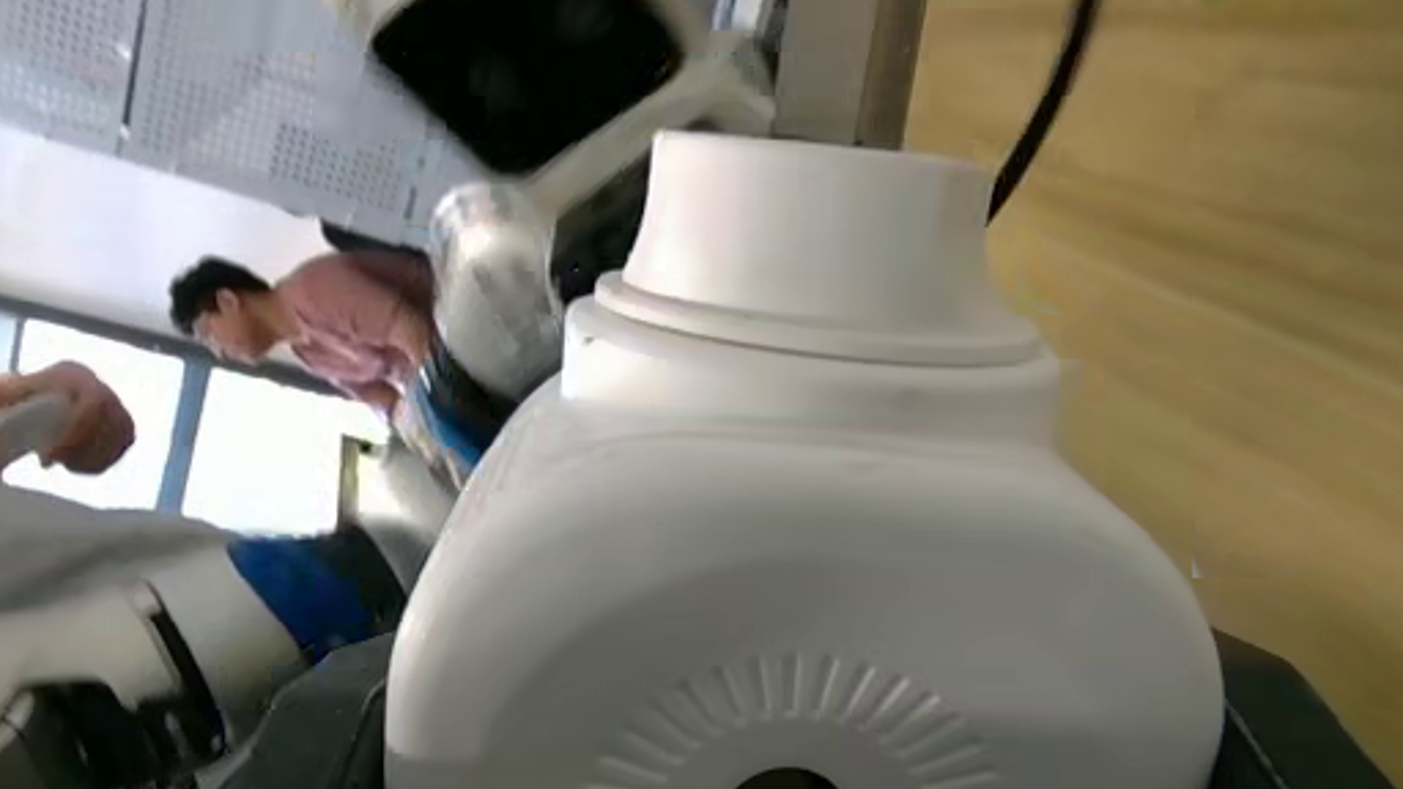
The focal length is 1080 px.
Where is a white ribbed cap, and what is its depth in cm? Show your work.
Location: (809, 247)
Endpoints: (816, 352), (837, 148)
Size in pixels = √((837 - 816)² + (352 - 148)²) = 205 px
True size ≈ 1.3 cm
Depth = focal length × true size / size in pixels = 1080 × 1.3 / 205 = 6.8 cm
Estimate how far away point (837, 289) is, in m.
0.070
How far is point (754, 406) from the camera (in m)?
0.070
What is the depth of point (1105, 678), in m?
0.068
